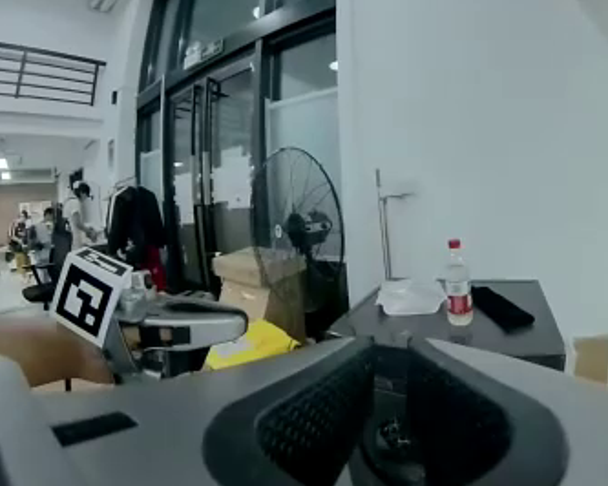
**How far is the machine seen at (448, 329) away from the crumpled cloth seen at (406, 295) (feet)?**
0.5

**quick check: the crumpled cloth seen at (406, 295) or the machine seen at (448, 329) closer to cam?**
machine

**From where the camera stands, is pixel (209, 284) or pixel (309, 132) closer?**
pixel (309, 132)

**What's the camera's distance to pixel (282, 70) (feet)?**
6.9

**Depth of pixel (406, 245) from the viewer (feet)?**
4.2

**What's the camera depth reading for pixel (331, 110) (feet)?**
5.9

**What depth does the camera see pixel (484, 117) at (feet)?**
3.1

